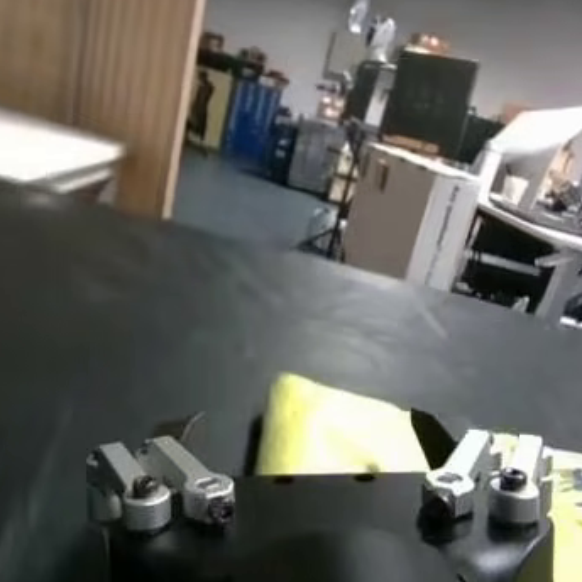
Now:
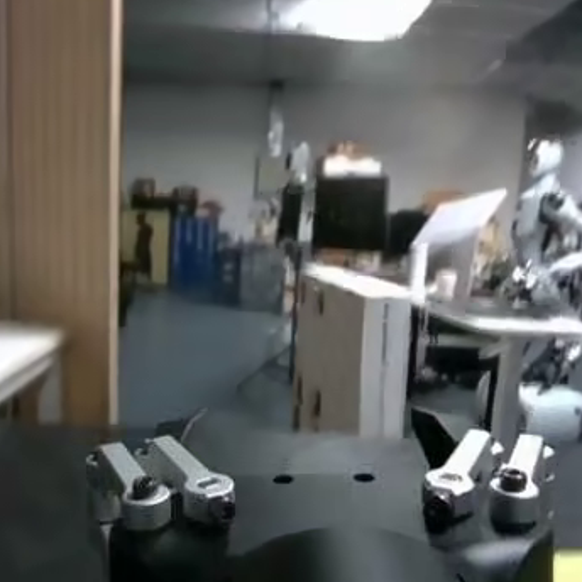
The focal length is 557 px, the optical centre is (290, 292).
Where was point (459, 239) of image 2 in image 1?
[536, 151]
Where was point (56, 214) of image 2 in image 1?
[135, 20]
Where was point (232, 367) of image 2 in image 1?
[270, 241]
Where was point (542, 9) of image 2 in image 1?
out of view
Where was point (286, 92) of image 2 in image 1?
out of view
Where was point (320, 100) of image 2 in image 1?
out of view
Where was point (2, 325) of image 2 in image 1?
[65, 128]
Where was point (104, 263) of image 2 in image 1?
[178, 78]
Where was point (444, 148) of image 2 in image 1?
[537, 58]
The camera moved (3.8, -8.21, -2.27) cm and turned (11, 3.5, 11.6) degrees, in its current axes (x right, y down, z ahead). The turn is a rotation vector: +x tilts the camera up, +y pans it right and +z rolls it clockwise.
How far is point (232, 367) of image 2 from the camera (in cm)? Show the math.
Match in image 1: (270, 241)
Lens distortion: small
With the camera's turn undone = (270, 241) rotated by (-11, -3.5, -11.6) degrees = (237, 356)
Disparity in y = 356 - 367 = -11 px
Pixels from centre = 356 - 292 = 64 px
Depth = (focal length * move down - pixels from centre * move ahead) / disparity = (557 * (-8.21) - 64 * (-2.27)) / (-11) = (-4572.97 - (-145.28)) / (-11) = -4427.69 / (-11) = 402.5 cm
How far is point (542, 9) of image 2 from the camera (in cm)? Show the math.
Match in image 1: out of view, so can't triangulate
Estimated depth ≈ 523.9 cm
